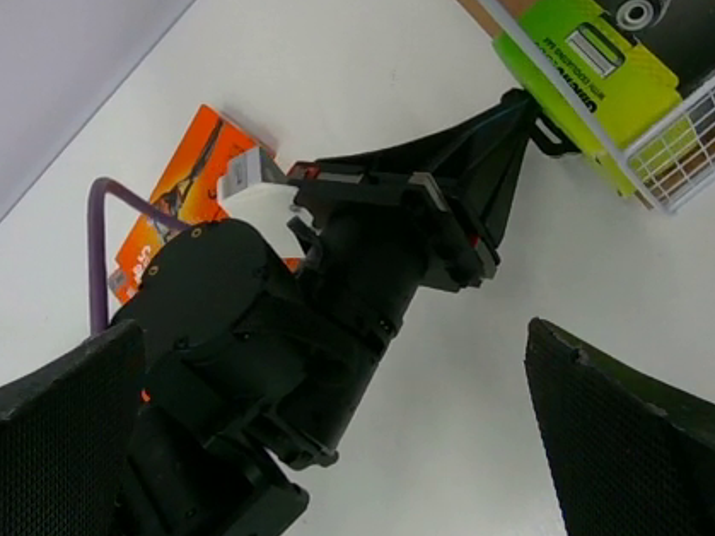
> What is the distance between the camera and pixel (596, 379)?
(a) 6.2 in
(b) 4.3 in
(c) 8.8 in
(b)
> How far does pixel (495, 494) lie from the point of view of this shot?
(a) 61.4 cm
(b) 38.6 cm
(b)
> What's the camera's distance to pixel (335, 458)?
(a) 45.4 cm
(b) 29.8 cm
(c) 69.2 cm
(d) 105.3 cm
(b)
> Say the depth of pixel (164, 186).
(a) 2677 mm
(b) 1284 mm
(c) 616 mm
(c)
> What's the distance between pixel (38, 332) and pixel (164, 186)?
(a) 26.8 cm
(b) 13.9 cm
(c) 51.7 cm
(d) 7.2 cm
(a)
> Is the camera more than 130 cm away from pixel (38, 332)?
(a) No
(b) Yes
(a)
